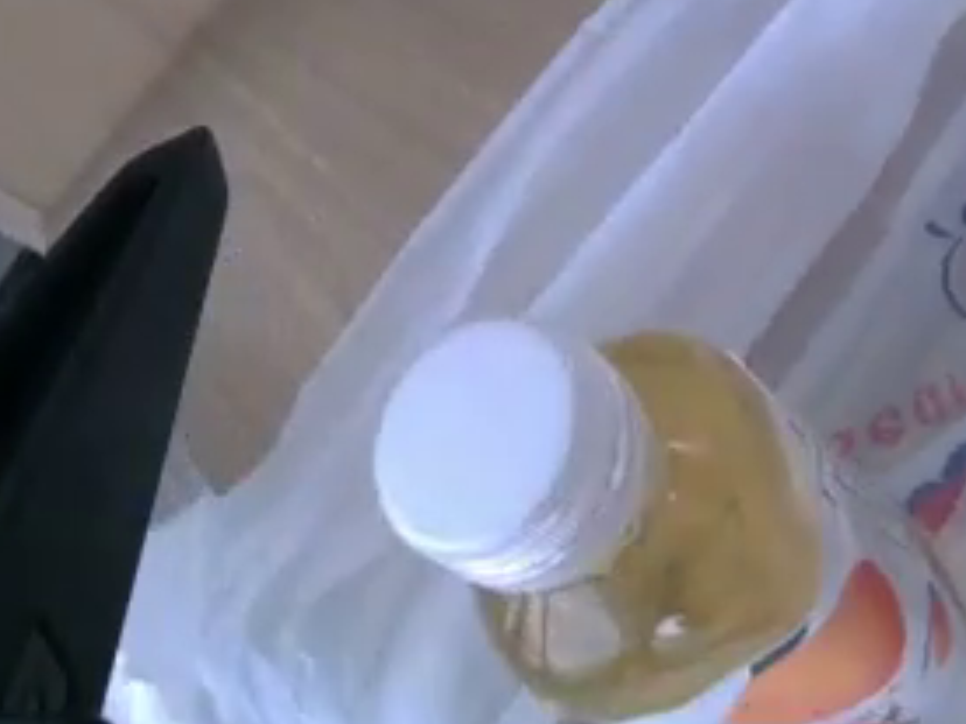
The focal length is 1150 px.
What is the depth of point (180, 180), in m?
0.110
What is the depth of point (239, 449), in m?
0.446
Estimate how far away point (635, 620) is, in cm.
18.8
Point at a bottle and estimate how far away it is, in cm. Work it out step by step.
Pixel: (712, 596)
Edge pixels: (534, 691), (785, 418)
Apparent size = sqrt((785 - 534)^2 + (691 - 418)^2) = 371 px
Actual size ≈ 6.3 cm
Distance = focal length * actual size / apparent size = 1150 * 6.3 / 371 = 19.5 cm
